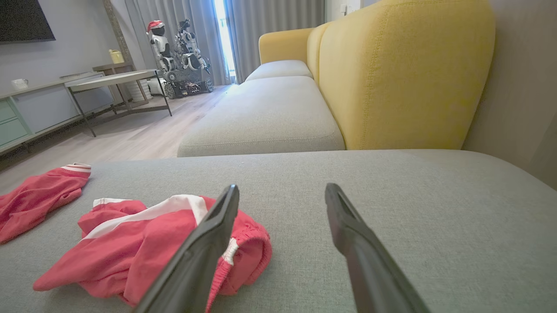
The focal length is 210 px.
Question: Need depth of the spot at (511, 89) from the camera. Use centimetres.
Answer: around 44.9 centimetres

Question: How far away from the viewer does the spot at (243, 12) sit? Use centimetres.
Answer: around 317.0 centimetres

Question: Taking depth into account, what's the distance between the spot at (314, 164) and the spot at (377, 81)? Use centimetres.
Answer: around 28.4 centimetres

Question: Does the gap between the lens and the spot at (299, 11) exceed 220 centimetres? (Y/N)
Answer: Y

